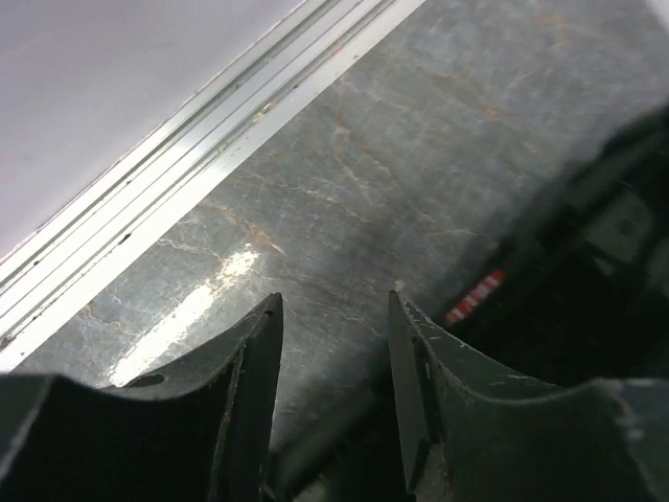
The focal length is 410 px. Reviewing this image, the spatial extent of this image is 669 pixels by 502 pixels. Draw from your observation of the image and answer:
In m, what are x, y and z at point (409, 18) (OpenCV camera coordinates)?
(0.054, -0.184, 0.320)

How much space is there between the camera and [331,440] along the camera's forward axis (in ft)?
0.957

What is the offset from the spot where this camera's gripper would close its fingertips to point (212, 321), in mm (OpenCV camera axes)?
(-92, 31, 150)

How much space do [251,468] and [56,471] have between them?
0.067 meters

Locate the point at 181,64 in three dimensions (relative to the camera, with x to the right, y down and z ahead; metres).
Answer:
(-0.110, -0.130, 0.281)

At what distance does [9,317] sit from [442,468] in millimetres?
324

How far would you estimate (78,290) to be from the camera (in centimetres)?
28.8

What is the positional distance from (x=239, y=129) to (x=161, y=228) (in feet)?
0.304

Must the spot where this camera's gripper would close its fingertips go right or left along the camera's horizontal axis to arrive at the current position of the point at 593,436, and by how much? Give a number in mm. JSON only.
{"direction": "right", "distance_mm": 25}

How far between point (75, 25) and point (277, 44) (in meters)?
0.146

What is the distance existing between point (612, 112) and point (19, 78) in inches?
16.34

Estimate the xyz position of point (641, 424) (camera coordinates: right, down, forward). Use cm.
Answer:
(2.4, 1.4, 3.2)

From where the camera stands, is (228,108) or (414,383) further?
(228,108)

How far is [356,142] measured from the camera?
12.37 inches

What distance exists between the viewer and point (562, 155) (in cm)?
33.8

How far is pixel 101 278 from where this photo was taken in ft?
0.950

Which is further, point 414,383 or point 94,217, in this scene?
point 94,217

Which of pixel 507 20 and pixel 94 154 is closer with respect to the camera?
pixel 94 154

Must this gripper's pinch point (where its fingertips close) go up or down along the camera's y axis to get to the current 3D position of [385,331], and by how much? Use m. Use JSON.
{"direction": "down", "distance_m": 0.041}

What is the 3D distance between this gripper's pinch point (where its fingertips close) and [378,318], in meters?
0.173

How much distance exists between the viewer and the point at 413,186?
320 millimetres

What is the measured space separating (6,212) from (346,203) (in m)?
0.232

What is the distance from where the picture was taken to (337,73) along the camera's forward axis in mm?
314

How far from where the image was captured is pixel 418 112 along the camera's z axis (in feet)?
1.053

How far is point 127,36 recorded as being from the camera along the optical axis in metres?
0.226

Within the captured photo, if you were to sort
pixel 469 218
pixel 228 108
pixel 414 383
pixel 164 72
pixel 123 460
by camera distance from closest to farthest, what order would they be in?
1. pixel 123 460
2. pixel 414 383
3. pixel 164 72
4. pixel 228 108
5. pixel 469 218

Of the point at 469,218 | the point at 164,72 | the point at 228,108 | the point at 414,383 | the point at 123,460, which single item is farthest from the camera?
the point at 469,218
